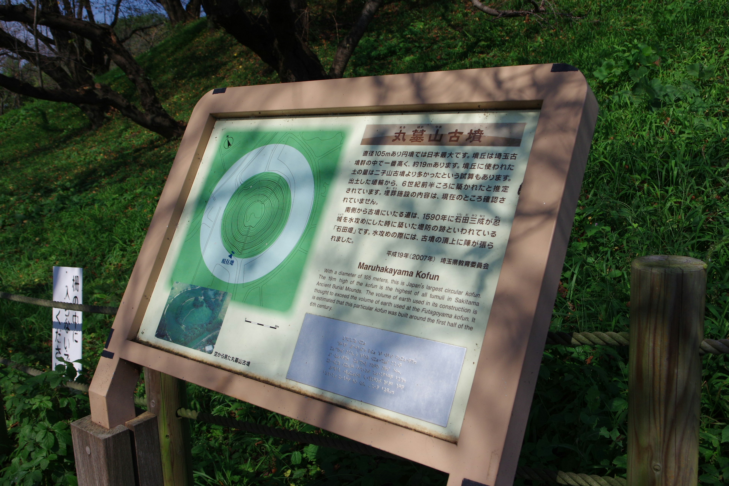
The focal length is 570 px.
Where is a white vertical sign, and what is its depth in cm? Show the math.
Position in the image: (65, 317)
Opposite edges: (66, 360), (68, 267)
Apparent size = sqrt((68 - 66)**2 + (360 - 267)**2) = 93 px
Physical size ~ 44.0 cm
Distance = focal length * physical size / apparent size = 570 * 44.0 / 93 = 269.7 cm
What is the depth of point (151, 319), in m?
1.677
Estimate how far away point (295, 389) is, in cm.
136.5
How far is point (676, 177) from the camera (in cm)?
284.1
